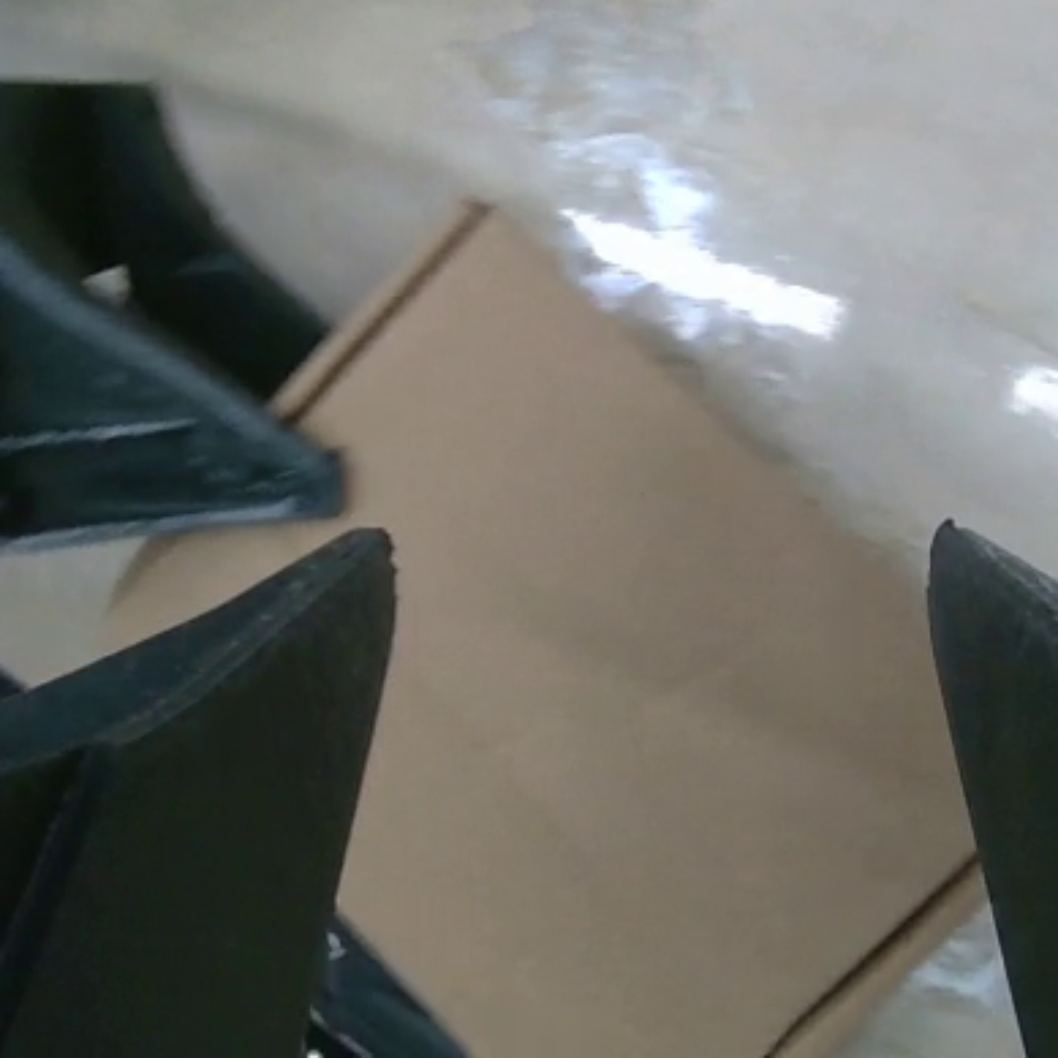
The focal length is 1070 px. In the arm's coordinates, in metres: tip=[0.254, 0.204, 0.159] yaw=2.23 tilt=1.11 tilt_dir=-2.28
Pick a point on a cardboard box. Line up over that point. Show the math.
Cardboard box: at (659, 825)
Going straight down, the gripper lands at: (812, 578)
Gap right in the image ≈ -0.037 m
Gap up in the image ≈ -0.054 m
Image right, in the arm's axes = (cos(yaw), sin(yaw)) = (cos(2.23), sin(2.23)) = (-0.612, 0.790)
Image up, in the arm's axes = (-sin(yaw), cos(yaw)) = (-0.790, -0.612)
Move = gap right × image right + gap up × image up = -0.037 × (-0.612, 0.790) + (-0.054) × (-0.790, -0.612) = (0.065, 0.004) m
New position = tip + move = (0.254, 0.204) + (0.065, 0.004) = (0.319, 0.208) m
Length of the move = √(0.065² + 0.004²) = 0.065 m
Lined up to begin with (within 0.02 m)? 0.065 ≥ 0.02, so no
